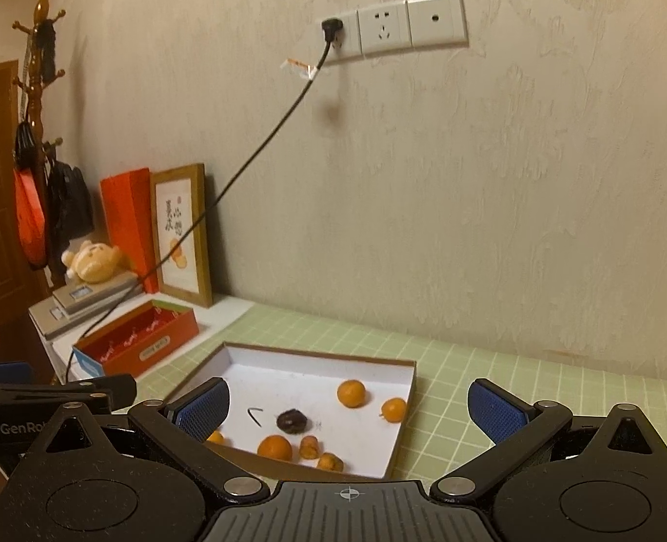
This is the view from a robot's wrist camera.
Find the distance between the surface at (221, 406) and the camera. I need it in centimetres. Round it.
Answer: 12 centimetres
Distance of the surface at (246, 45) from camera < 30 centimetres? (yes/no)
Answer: No
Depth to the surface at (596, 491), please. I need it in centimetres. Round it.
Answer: 4 centimetres
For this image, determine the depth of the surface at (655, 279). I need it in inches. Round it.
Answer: 15 inches
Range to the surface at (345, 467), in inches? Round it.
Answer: 15 inches
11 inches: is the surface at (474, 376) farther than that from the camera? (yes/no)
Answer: Yes
